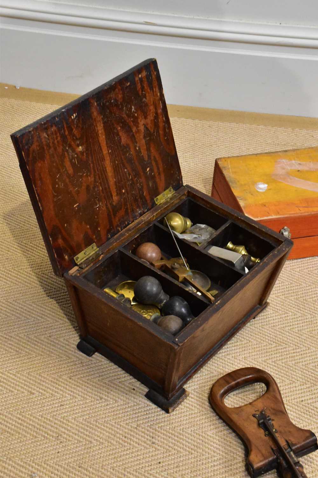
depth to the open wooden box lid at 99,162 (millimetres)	1226
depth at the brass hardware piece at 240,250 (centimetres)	130.6
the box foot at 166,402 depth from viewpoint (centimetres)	123.7
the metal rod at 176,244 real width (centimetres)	0.3
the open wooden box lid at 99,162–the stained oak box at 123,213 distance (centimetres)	10.8
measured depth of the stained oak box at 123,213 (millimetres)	1292
